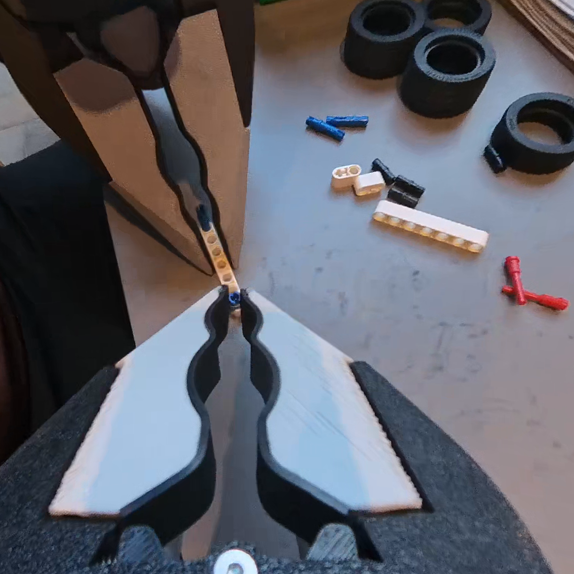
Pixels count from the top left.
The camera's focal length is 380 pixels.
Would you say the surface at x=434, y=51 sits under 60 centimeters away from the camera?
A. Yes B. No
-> A.
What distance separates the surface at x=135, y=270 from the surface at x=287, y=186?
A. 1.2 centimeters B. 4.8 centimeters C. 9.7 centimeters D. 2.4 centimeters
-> C.
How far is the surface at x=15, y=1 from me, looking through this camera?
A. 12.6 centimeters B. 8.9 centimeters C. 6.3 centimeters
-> A.
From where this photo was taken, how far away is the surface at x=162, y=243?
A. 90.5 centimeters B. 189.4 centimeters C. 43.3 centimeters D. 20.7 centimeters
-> D.
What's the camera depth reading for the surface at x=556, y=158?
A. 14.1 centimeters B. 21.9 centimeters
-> B.
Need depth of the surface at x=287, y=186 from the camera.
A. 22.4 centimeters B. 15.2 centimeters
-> A.
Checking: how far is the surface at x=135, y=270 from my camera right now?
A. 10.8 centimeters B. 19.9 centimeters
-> B.
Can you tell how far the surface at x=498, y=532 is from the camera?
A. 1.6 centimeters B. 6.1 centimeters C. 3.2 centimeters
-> B.
